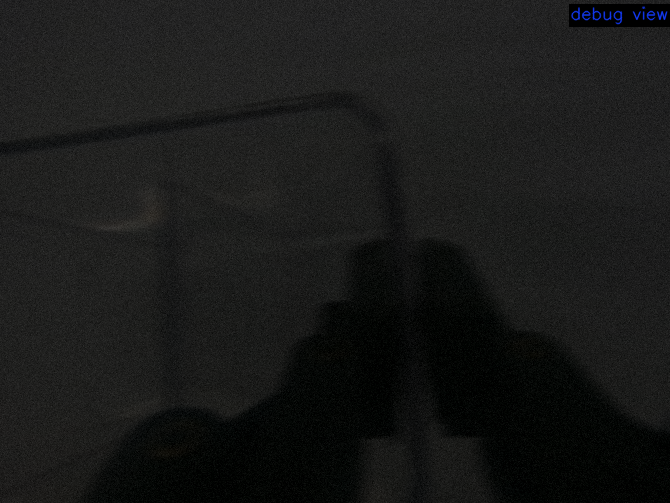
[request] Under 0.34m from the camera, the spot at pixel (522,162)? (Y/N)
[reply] Y
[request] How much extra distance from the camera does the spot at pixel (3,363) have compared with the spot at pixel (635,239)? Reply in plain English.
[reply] The spot at pixel (3,363) is 0.098m farther back.
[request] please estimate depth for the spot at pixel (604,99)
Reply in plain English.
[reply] Approximately 0.140m.
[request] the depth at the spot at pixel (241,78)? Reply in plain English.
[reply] About 0.197m.
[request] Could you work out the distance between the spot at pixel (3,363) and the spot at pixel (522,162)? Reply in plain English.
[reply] Roughly 0.252m in a straight line.
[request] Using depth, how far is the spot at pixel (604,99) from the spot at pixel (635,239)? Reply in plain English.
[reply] Around 0.046m, point to point.
